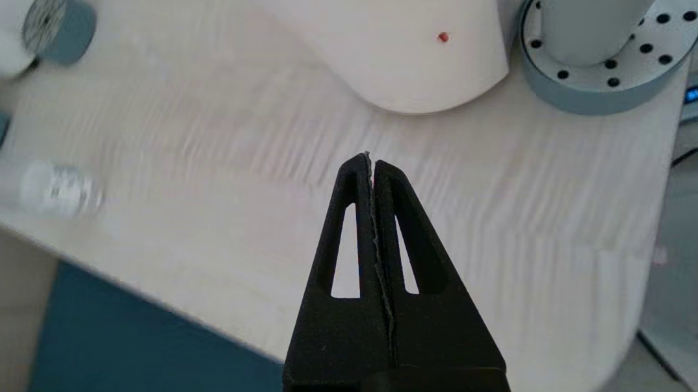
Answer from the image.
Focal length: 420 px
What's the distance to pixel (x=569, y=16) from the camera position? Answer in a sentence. The depth is 0.264 m.
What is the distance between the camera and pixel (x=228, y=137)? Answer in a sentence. The depth is 0.520 m.
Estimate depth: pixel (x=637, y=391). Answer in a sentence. Pixel (x=637, y=391) sits about 0.774 m away.
